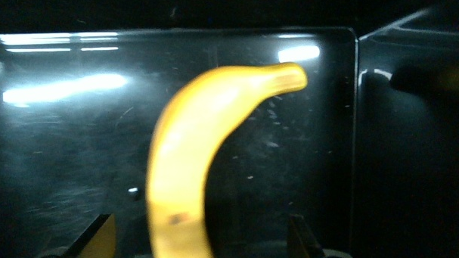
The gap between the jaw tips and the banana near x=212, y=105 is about 3 inches.
